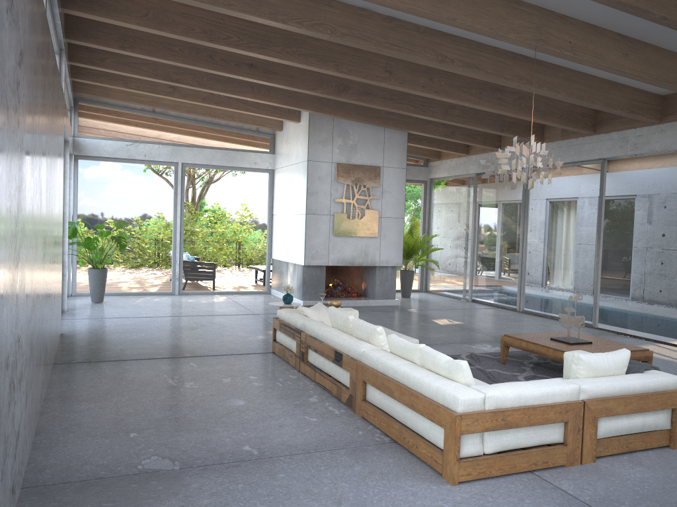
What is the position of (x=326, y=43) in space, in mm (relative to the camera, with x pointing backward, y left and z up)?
(-7524, 157, 2702)

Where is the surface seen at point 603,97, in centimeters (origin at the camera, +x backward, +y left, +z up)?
(-784, -355, 209)

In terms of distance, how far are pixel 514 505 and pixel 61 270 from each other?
6092 millimetres

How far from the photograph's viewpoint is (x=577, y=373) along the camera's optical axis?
409 centimetres

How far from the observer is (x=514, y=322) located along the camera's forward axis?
982 cm

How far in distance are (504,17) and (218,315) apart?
6.14 meters

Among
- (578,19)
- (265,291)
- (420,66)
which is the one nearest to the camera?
(578,19)

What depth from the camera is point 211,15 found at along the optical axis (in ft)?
22.8

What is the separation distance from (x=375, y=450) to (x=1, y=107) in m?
2.95

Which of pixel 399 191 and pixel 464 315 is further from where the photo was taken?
pixel 399 191

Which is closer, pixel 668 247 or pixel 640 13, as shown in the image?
pixel 640 13

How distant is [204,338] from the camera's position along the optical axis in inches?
297

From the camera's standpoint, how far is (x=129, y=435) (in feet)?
13.3

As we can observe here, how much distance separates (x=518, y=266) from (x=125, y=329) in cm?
719

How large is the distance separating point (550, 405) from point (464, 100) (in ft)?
18.6

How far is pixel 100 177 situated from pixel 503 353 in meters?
8.37

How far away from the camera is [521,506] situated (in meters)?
3.20

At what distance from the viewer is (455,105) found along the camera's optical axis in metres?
9.70

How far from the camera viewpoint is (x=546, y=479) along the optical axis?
3.56m

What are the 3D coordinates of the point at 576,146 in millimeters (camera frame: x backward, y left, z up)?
(-9773, -3962, 1780)

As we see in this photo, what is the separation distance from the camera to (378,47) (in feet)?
21.4

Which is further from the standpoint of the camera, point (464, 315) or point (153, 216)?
point (153, 216)

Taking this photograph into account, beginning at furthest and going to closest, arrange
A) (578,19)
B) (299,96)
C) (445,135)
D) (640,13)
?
(445,135) → (299,96) → (578,19) → (640,13)
